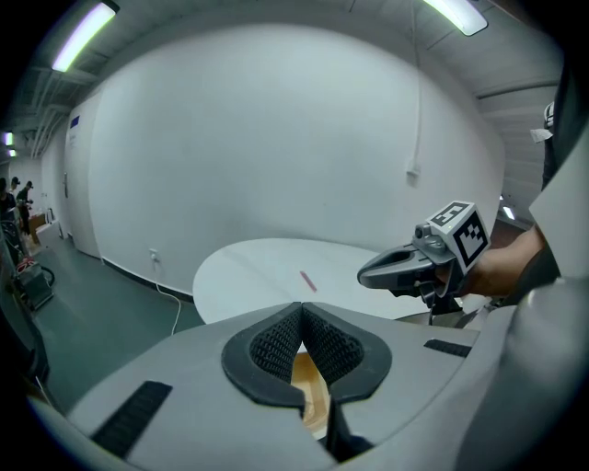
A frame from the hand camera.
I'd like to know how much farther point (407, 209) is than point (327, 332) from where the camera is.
About 72.9 cm further away.

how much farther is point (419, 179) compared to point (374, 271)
Just about 55.3 cm.

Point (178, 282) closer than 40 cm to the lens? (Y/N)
N

